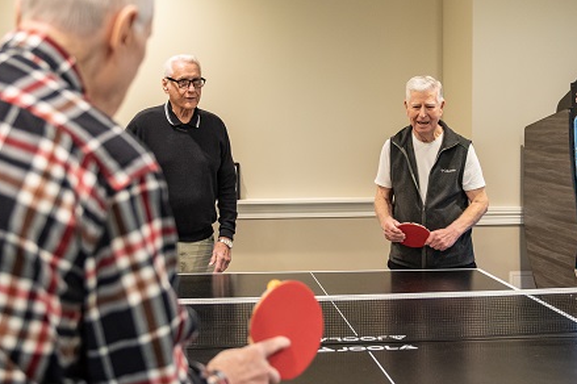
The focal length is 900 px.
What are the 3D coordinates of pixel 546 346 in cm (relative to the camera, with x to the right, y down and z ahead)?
(74, 44, 258)

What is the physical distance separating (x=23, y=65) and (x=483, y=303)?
2.29 metres

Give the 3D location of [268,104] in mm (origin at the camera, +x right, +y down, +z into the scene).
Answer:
(-140, -625, 6403)

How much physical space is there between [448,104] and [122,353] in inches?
219

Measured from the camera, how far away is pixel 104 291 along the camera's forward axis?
3.45 feet

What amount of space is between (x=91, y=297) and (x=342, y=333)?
177cm

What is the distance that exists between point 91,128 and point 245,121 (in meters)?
5.36

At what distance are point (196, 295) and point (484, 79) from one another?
10.8ft

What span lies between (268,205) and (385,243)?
0.90 meters

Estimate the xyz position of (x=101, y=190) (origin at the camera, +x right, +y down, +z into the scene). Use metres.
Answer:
(-0.21, 0.00, 1.04)

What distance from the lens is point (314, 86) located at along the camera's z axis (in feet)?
21.1

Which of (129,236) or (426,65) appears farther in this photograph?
(426,65)

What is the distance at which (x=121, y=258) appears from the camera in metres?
1.05

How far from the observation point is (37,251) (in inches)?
40.0

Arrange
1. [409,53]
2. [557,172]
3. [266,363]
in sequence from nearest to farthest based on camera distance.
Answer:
[266,363] → [557,172] → [409,53]

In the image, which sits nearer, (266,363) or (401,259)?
(266,363)

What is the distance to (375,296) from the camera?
3187 mm

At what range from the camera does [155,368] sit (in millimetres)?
1087

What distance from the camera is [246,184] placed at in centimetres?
642

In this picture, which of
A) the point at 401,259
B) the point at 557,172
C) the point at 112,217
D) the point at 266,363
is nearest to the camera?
the point at 112,217

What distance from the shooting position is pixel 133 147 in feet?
3.52

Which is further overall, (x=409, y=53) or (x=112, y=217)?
(x=409, y=53)

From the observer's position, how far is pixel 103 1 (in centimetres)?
112
